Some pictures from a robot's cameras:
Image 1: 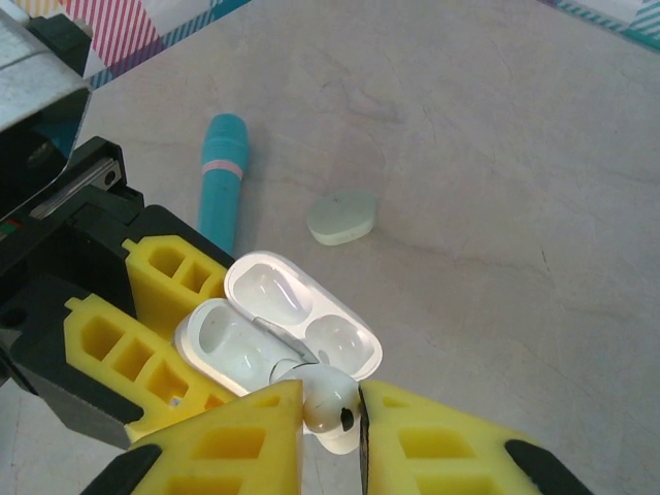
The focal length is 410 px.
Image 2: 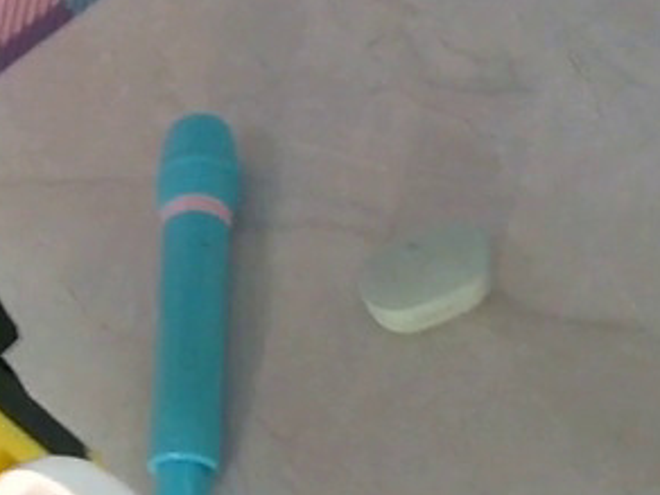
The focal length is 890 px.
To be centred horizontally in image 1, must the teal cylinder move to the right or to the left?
Right.
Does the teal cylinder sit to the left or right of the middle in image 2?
Left.
